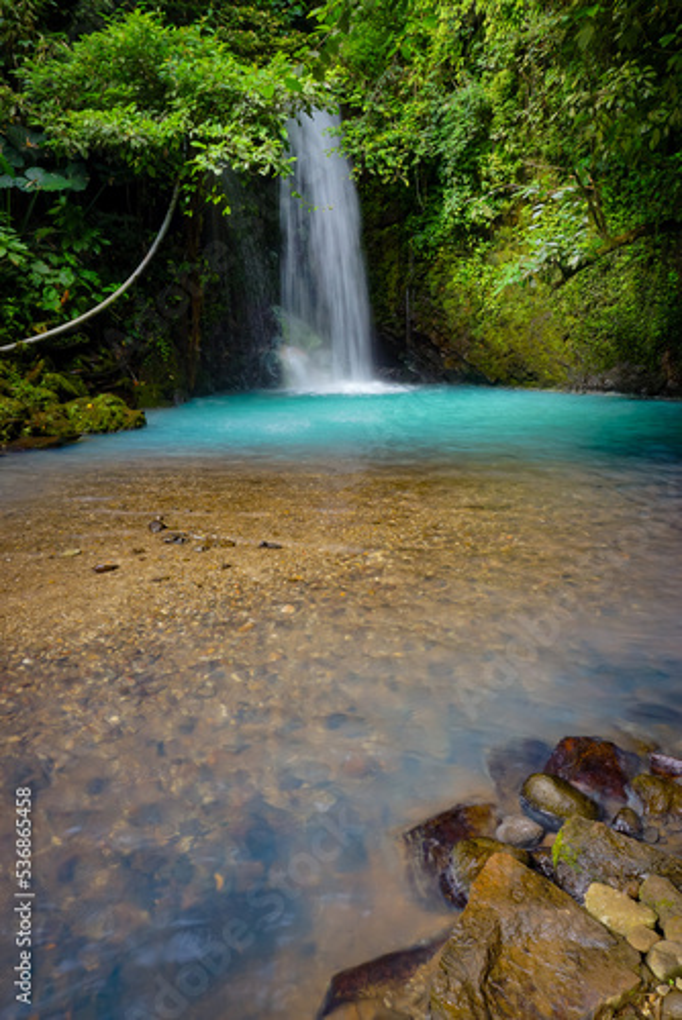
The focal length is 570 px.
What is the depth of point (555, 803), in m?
1.502
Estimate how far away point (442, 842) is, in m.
1.433
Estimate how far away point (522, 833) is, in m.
1.430
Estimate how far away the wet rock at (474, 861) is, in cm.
133.3
